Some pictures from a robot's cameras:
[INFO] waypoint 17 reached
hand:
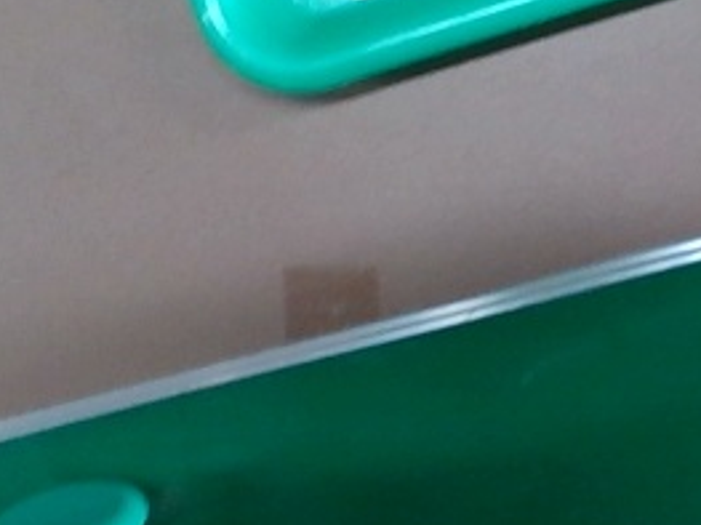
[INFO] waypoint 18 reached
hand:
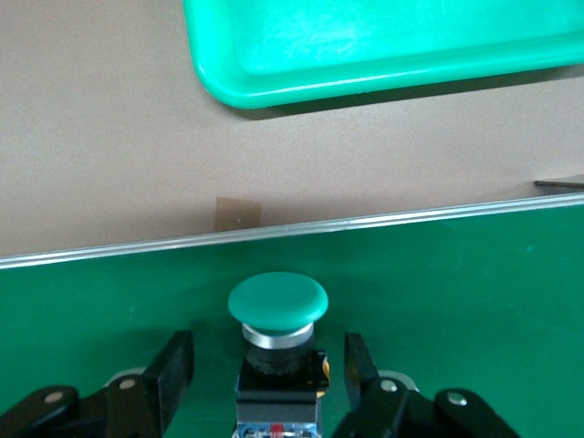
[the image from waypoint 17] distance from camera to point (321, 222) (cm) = 31
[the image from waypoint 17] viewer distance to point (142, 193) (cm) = 32
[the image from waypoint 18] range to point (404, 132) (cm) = 21
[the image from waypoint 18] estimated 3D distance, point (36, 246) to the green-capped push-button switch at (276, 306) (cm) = 19
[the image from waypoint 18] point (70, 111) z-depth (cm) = 22
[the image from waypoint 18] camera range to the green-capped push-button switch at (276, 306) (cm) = 13
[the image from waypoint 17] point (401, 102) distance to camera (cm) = 30
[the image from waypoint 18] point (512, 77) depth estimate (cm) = 21
